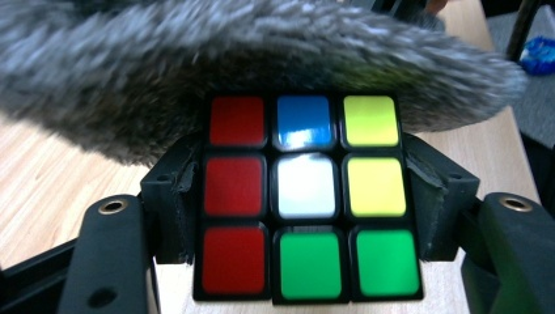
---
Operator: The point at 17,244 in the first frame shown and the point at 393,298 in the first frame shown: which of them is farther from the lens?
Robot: point at 17,244 in the first frame shown
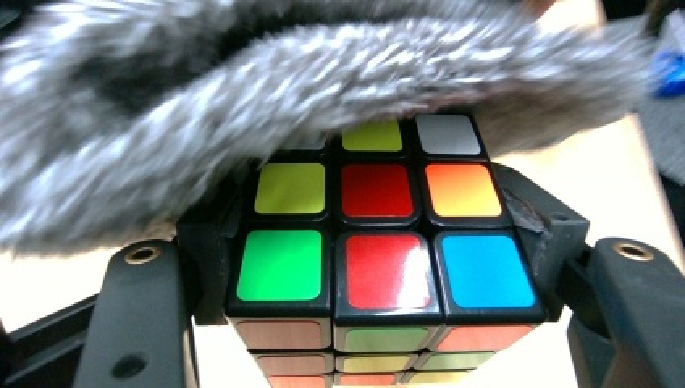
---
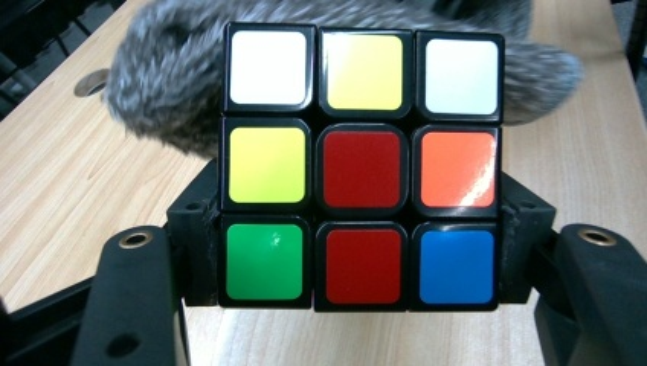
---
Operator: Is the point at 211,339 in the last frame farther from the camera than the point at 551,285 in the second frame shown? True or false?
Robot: true
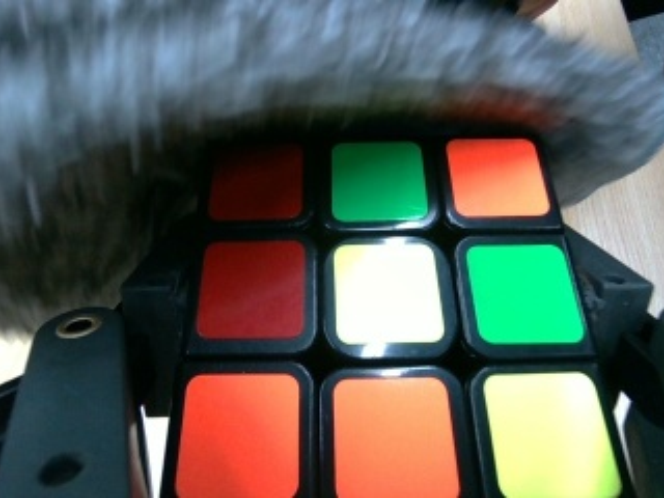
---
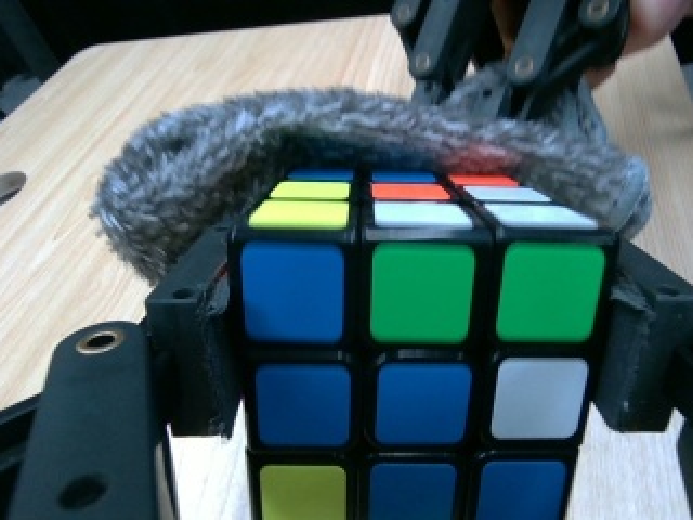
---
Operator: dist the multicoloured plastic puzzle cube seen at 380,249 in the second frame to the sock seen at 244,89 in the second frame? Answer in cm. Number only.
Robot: 4.5
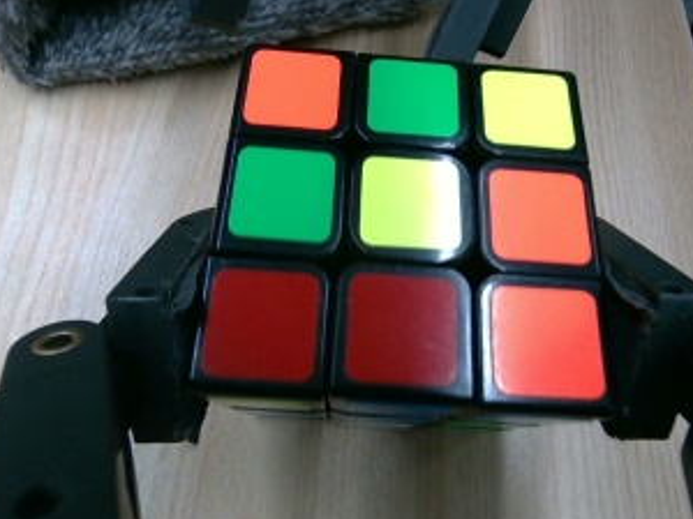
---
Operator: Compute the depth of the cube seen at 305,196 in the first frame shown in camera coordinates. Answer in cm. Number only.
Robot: 7.7
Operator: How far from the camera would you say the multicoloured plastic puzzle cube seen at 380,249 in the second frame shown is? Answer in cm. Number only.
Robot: 7.2
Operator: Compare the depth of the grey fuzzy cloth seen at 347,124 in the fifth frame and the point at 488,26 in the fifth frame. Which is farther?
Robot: point at 488,26 in the fifth frame
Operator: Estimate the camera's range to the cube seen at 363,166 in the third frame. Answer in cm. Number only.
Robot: 7.5
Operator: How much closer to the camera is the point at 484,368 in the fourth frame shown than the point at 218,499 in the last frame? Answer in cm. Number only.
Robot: 4.2
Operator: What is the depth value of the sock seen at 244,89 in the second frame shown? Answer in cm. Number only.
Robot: 7.6
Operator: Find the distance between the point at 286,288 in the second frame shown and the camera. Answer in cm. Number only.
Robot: 6.7
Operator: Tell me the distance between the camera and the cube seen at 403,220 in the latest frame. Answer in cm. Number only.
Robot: 6.8
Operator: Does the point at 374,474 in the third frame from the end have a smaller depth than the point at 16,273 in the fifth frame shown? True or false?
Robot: true
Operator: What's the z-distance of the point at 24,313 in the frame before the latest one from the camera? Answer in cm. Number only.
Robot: 29.8
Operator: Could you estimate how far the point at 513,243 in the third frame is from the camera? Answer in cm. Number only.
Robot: 7.6
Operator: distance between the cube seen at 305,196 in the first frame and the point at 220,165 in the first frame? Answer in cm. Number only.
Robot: 2.5
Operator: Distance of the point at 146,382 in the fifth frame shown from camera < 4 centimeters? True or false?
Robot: false
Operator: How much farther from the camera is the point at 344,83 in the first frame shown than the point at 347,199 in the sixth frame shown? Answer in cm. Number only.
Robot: 2.4
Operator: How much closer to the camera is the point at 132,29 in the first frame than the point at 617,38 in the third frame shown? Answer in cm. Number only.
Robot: 19.4
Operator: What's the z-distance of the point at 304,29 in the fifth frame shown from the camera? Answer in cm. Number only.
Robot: 47.1
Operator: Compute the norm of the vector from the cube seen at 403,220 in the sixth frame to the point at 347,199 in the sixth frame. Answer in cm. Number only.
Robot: 0.8
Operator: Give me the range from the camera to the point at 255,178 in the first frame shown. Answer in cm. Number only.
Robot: 7.9
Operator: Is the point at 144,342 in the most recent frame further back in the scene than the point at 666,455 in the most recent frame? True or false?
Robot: false
